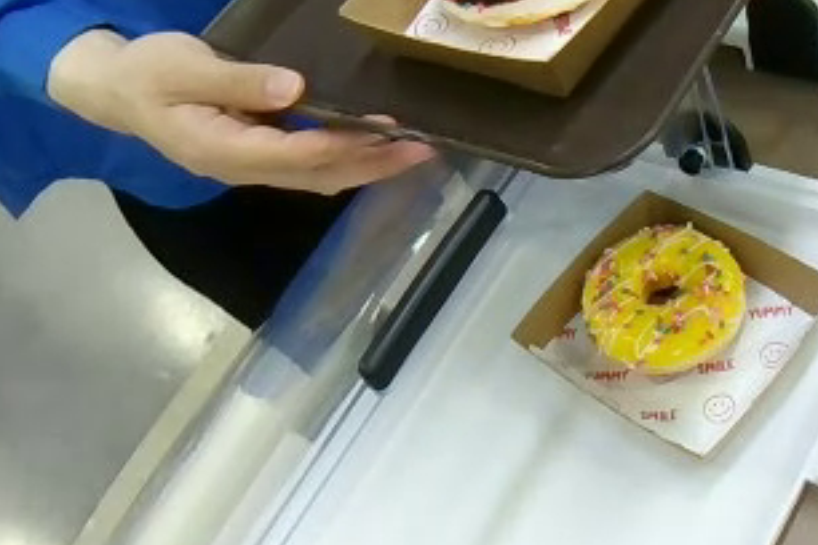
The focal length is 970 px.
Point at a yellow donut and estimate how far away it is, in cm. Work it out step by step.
Location: (666, 295)
Endpoints: (592, 335), (735, 264)
Apparent size = √((735 - 592)² + (335 - 264)²) = 160 px
Real size ≈ 9.1 cm
Distance = focal length · real size / apparent size = 970 · 9.1 / 160 = 55.2 cm
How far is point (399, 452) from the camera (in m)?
0.57
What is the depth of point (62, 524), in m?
1.87
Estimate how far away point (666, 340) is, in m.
0.53
